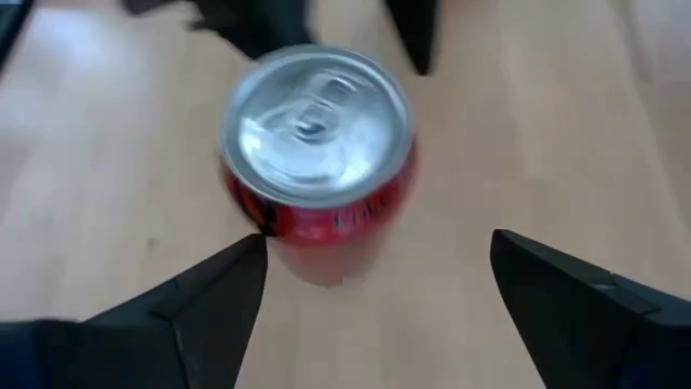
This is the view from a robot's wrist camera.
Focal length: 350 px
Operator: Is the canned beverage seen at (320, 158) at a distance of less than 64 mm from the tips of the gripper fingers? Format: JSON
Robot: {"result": true}
